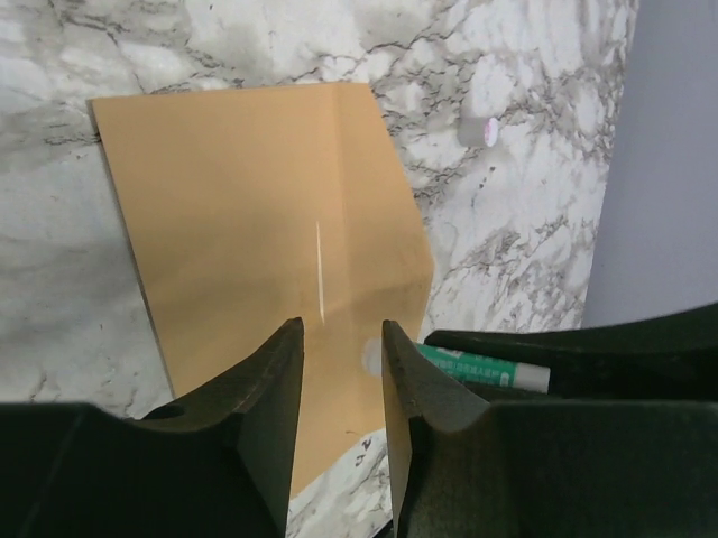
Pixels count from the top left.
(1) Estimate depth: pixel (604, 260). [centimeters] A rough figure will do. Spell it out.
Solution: Sixty-eight centimetres.
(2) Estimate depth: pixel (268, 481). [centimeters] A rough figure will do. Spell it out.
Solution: Nine centimetres.
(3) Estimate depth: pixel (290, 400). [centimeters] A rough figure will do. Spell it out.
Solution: Twelve centimetres.
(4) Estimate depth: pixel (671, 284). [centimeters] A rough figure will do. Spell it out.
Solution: Sixty-three centimetres.
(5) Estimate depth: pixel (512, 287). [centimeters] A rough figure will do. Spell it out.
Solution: Forty-four centimetres.
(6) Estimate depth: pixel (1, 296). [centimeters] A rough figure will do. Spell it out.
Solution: Thirteen centimetres.
